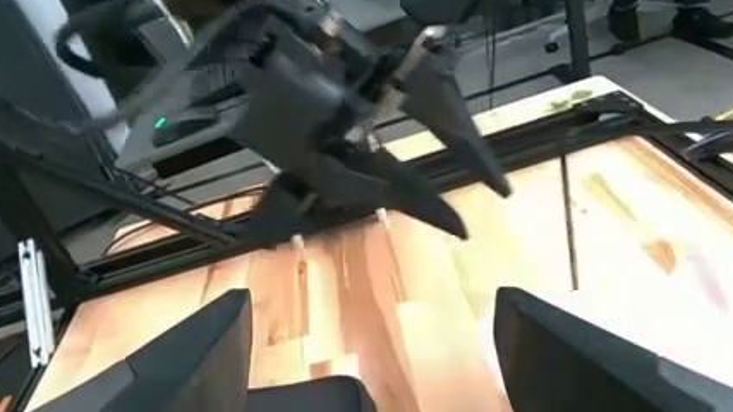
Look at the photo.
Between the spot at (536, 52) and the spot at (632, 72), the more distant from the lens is the spot at (536, 52).
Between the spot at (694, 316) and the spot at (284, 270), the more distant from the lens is the spot at (284, 270).
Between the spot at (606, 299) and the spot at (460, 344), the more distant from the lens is the spot at (460, 344).
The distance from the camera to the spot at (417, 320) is 50.8 cm.
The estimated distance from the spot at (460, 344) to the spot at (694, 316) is 17.1 cm.
